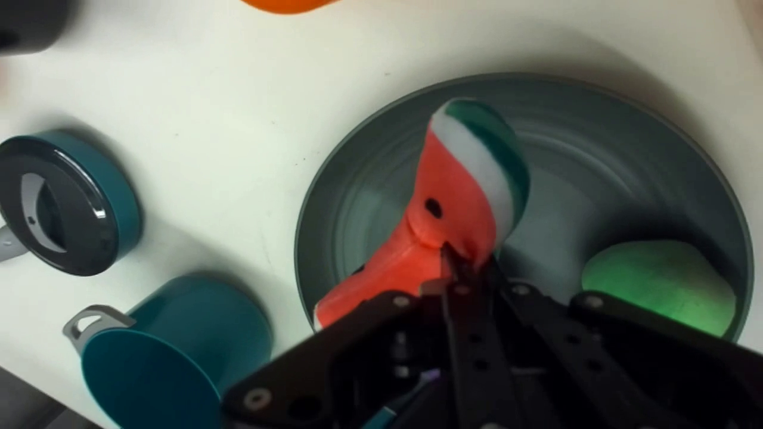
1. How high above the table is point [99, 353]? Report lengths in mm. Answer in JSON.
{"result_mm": 71}
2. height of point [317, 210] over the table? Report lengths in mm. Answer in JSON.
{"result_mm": 27}
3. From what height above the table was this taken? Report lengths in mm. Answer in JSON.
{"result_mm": 250}
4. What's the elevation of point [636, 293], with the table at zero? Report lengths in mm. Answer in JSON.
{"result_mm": 52}
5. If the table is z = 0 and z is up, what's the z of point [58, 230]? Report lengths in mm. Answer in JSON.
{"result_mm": 32}
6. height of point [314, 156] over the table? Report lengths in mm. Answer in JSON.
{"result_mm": 0}
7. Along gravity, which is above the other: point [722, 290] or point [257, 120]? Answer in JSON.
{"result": "point [722, 290]"}
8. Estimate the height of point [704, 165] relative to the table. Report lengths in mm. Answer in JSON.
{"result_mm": 35}
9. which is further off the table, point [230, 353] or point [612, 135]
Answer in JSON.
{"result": "point [230, 353]"}
